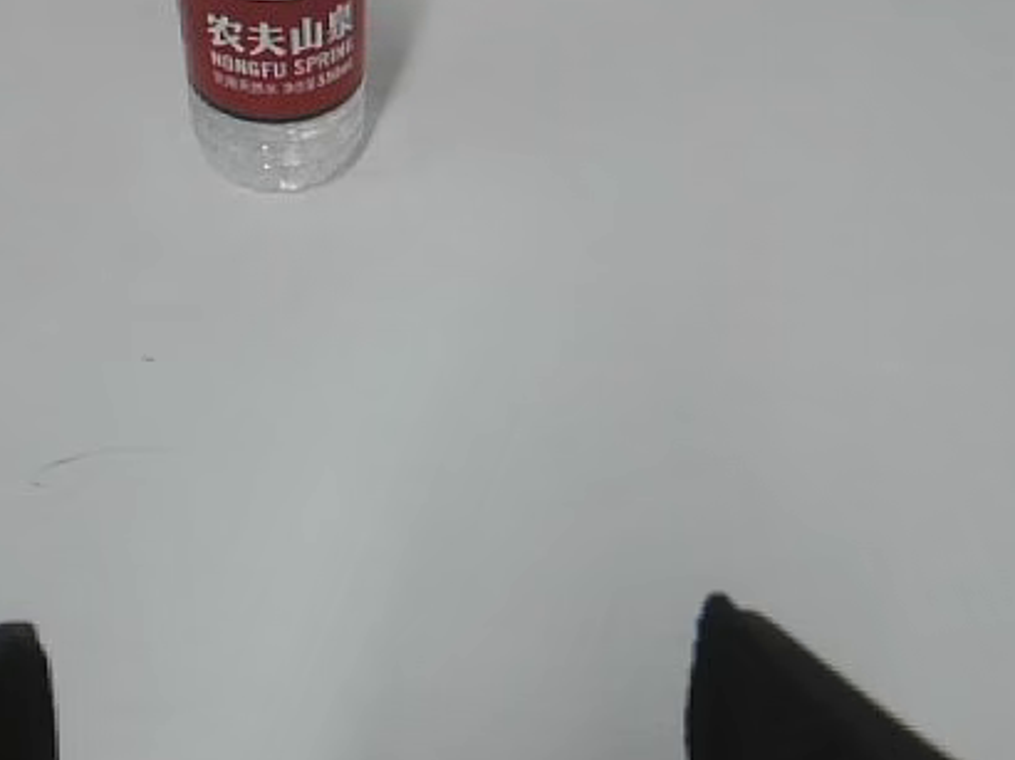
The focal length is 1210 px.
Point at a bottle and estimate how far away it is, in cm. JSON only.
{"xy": [273, 40], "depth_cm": 41.3}
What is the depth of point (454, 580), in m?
0.39
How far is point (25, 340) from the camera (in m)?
0.42
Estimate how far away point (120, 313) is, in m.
0.43
